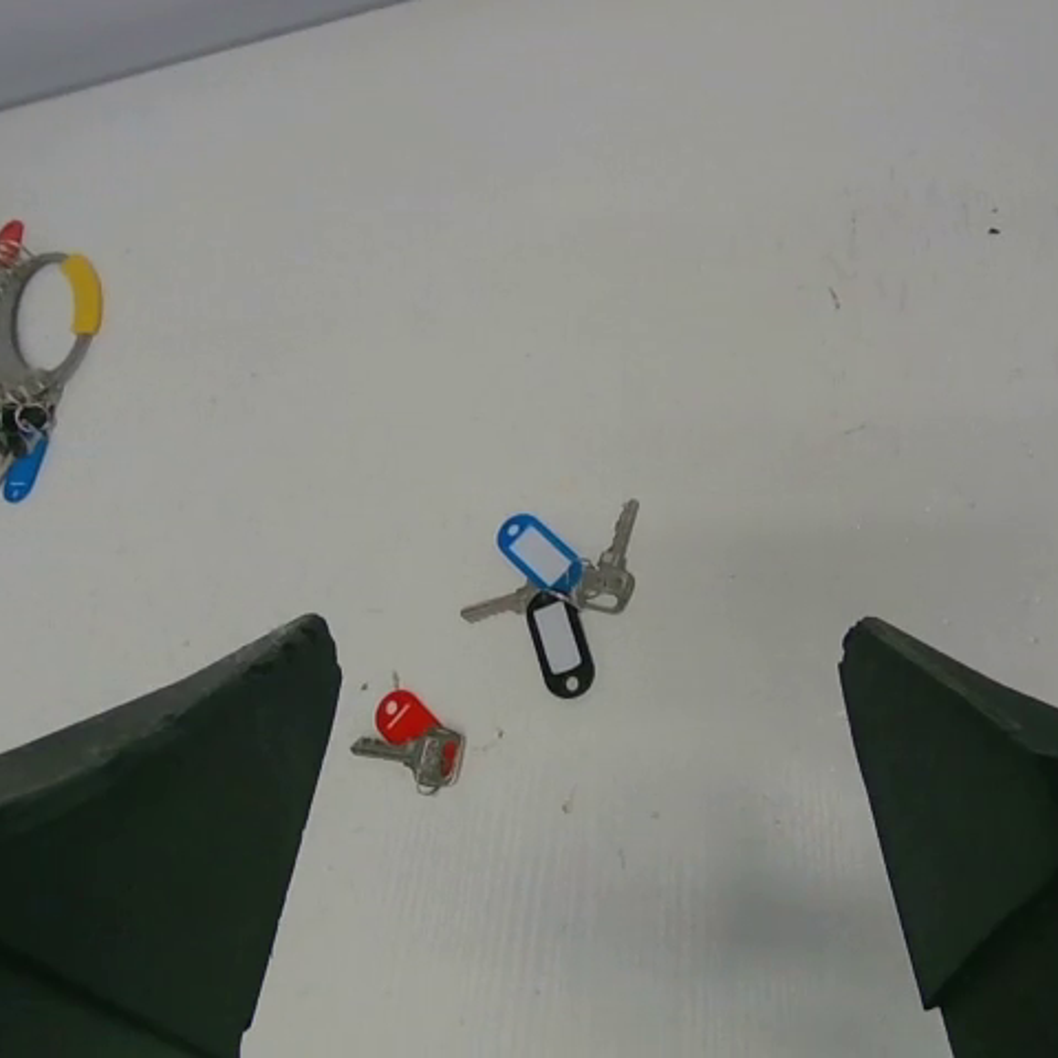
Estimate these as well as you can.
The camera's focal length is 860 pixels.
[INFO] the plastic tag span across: 2.3 centimetres
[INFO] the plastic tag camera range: 37.5 centimetres
